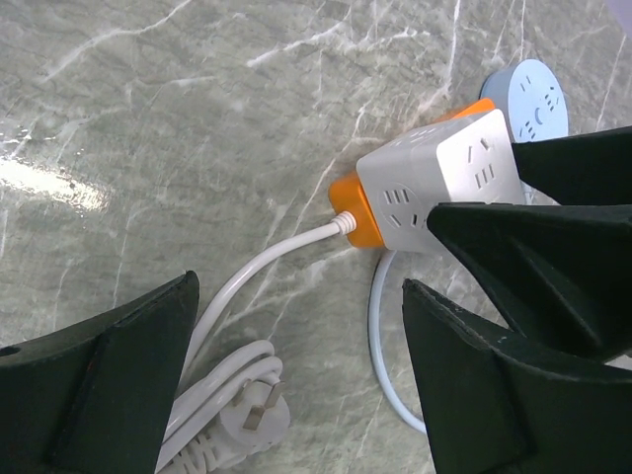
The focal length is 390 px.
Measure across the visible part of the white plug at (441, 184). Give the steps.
Actual size ≈ 8.0 cm
Edge pixels: (371, 208), (514, 161)
Size in pixels = √((514 − 371)² + (208 − 161)²) = 151 px
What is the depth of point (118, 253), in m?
0.187
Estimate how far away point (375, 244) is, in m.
0.239
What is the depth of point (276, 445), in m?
0.229
